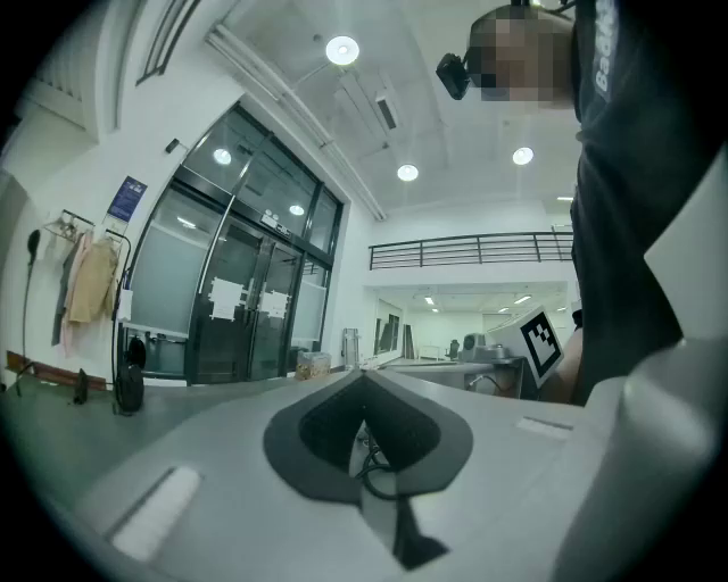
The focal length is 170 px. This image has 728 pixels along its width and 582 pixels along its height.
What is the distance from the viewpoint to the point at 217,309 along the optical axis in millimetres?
1995

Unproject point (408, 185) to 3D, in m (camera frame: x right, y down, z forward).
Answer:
(1.331, -2.985, 4.457)

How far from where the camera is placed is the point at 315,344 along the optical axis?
371.7 cm

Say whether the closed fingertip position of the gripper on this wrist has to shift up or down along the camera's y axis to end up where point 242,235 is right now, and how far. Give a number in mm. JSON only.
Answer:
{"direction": "up", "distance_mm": 893}

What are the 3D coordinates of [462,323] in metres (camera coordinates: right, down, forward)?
(4.365, 1.546, 6.845)

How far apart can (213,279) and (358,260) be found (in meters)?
3.60

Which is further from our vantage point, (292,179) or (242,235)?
(292,179)

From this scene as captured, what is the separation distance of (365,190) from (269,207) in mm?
2936

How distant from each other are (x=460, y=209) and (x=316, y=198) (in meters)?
3.81

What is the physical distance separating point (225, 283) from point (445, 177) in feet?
17.65

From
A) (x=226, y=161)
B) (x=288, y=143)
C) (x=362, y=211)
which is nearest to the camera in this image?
(x=226, y=161)

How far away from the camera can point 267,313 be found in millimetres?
2723

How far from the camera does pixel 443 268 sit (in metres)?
3.72

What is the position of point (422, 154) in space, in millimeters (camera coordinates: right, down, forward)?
(1433, -3245, 3384)

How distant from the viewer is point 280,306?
2.96 meters

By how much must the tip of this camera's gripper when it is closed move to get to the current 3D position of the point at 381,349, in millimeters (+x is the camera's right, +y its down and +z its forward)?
(698, 2281, 6170)

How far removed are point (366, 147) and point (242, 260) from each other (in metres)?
3.83

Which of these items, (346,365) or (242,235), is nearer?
(242,235)

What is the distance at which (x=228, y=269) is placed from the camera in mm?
2149

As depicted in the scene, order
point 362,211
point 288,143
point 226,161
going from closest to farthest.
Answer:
point 226,161
point 288,143
point 362,211

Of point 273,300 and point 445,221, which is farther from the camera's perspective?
point 445,221

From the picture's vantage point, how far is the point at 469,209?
3930 mm

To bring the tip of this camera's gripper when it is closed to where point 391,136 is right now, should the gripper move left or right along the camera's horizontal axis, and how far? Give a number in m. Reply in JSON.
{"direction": "right", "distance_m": 0.648}

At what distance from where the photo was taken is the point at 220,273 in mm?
2042

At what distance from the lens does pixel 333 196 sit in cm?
456.8

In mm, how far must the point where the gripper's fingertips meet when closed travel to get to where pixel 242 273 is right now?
2946

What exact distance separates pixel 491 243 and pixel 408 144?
2.98m
